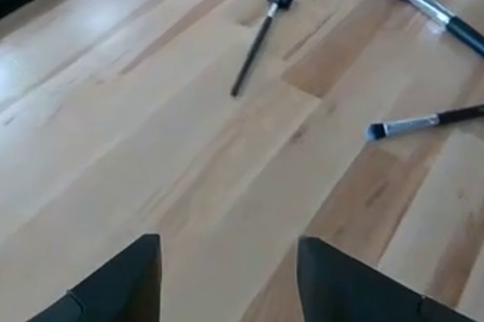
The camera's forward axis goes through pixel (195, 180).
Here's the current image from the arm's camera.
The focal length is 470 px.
so where's the handle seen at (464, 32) relative to the camera? x, y, z please, in centimeters, axes x right, y up, z backward. -> (22.4, 12.4, -38.3)
To reach the silver ferrule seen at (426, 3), what x, y, z offset in centimeters should be added to the fingertip position? Axes are the camera's: x right, y up, z backward. -> (19.6, 17.7, -30.1)
